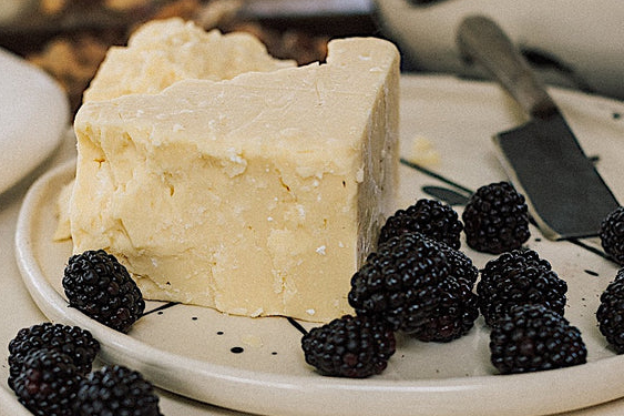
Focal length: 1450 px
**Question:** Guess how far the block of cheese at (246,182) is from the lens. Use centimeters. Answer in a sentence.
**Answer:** The block of cheese at (246,182) lies at roughly 35.3 cm from the camera.

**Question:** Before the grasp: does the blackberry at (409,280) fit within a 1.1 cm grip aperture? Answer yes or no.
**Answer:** no

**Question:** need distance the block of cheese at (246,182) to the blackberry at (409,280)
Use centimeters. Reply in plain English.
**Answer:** Straight-line distance, the block of cheese at (246,182) to the blackberry at (409,280): 4.8 cm.

